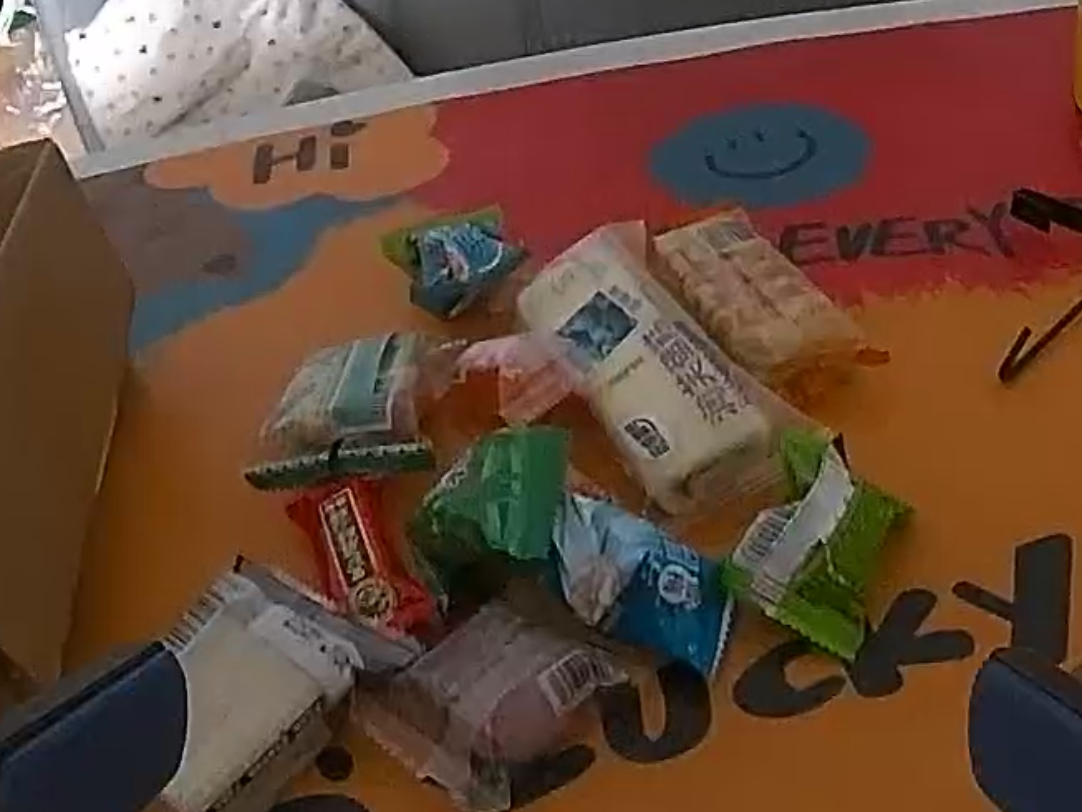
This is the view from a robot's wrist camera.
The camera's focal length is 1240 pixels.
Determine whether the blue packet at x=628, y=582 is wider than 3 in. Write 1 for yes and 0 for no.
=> 0
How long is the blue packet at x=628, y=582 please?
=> 2.1 in
